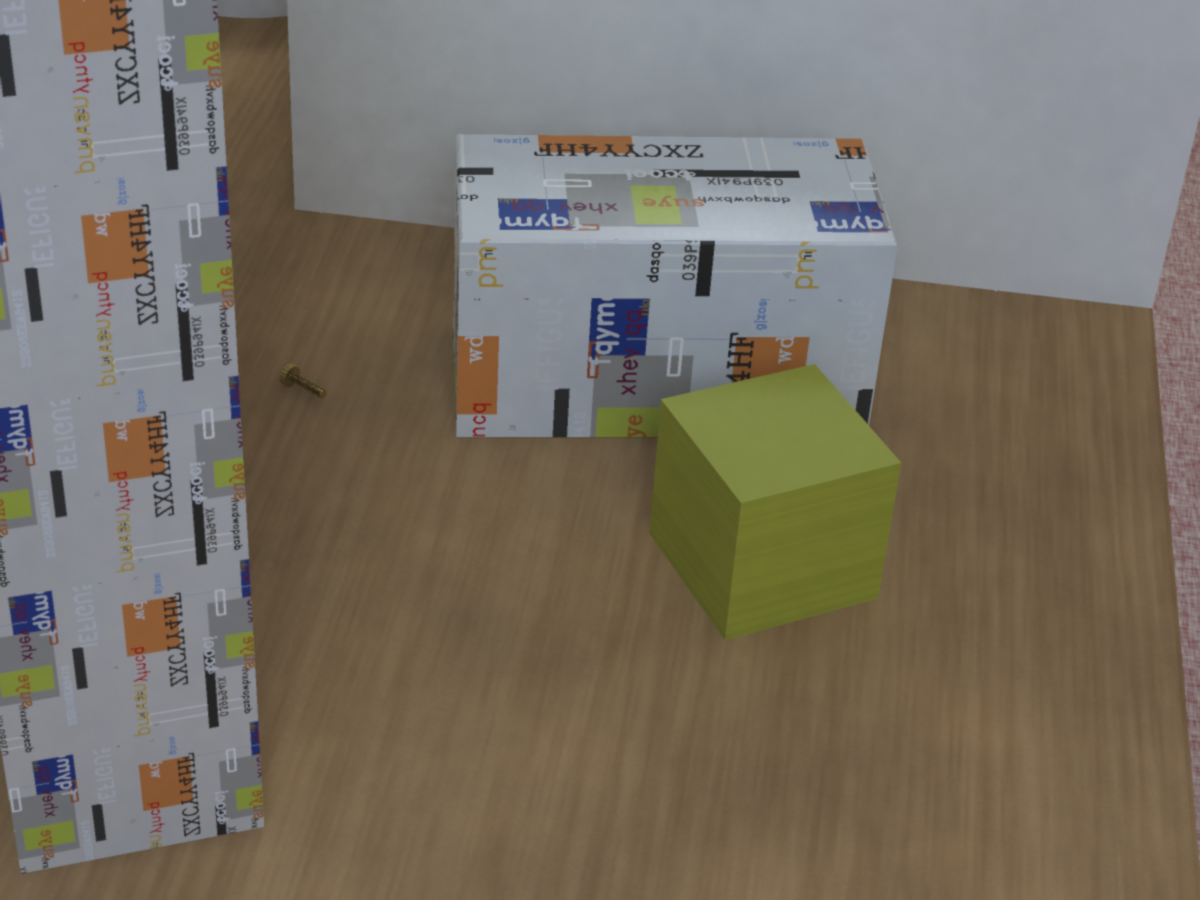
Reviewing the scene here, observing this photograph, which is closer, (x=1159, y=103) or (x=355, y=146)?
(x=1159, y=103)

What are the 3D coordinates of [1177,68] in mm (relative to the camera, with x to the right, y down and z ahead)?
(184, -122, 710)

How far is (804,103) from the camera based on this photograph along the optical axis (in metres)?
0.735

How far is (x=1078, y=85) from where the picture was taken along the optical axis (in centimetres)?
71.8

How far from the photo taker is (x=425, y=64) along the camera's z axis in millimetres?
745

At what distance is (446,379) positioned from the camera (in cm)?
71.1

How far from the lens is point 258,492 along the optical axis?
0.661m

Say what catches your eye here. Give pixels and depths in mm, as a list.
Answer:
- cube [772,499]: 595 mm
- bolt [294,378]: 699 mm

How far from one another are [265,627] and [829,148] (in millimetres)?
232

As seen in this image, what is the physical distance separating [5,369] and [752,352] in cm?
27.7

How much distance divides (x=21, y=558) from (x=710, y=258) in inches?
9.63

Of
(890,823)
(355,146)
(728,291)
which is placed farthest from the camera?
(355,146)

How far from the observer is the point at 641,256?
65.0 cm

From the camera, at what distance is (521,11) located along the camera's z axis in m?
0.728

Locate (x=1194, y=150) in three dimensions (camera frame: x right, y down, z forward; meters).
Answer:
(0.710, -0.358, 2.665)

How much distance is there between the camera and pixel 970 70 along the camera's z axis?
28.35 inches

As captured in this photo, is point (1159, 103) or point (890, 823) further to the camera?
point (1159, 103)

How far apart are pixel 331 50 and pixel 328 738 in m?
0.266
